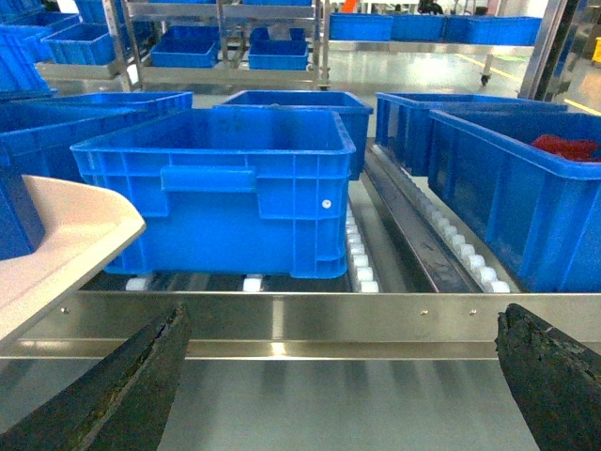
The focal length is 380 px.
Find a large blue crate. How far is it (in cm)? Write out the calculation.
Position in the image: (238, 190)
Edge pixels: (109, 188), (346, 194)
Size in the image = sqrt((346 - 109)**2 + (194 - 188)**2) = 237 px
Real size ~ 27.1 cm
Depth = focal length * real size / size in the image = 380 * 27.1 / 237 = 43.5 cm
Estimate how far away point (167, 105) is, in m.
0.96
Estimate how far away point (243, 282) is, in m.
0.48
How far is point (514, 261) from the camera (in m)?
0.50
